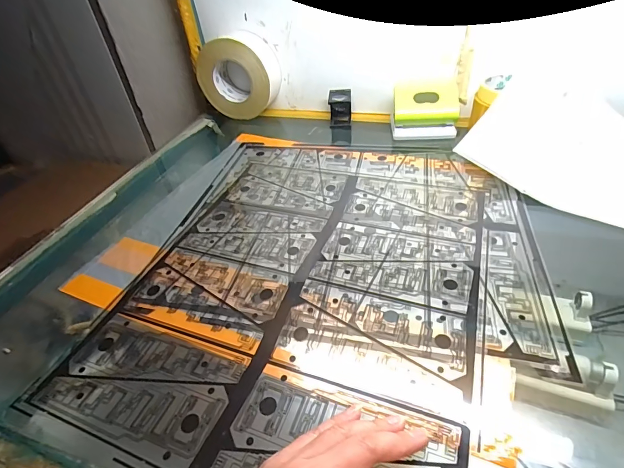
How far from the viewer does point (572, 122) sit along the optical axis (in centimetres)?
49.7

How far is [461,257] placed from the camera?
1.236ft

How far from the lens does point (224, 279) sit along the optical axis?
1.245ft

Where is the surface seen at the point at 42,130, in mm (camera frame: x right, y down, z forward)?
(-928, -356, 1237)

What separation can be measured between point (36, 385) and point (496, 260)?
0.441 meters

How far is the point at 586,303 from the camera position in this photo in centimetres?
45.0

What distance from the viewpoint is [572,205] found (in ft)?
1.414

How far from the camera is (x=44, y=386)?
1.000 ft

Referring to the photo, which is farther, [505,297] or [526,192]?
[526,192]

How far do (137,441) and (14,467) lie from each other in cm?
9.0

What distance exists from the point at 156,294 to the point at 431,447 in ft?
0.943

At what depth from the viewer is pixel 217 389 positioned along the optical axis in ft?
0.947

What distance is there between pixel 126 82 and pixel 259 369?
86.8 centimetres

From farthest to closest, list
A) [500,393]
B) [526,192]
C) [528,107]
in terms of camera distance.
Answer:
[528,107] > [526,192] > [500,393]

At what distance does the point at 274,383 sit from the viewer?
28.9cm

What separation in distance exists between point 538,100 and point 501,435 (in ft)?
1.486

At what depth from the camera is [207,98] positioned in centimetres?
69.5

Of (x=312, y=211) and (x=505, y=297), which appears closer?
(x=505, y=297)

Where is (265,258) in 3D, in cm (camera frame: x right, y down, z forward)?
(-5.1, 2.7, 40.1)

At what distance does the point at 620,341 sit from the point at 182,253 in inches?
22.27

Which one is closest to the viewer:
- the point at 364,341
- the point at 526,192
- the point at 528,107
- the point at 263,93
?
the point at 364,341

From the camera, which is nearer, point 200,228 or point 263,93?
point 200,228

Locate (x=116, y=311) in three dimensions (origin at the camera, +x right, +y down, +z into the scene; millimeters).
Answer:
(-197, 78, 361)
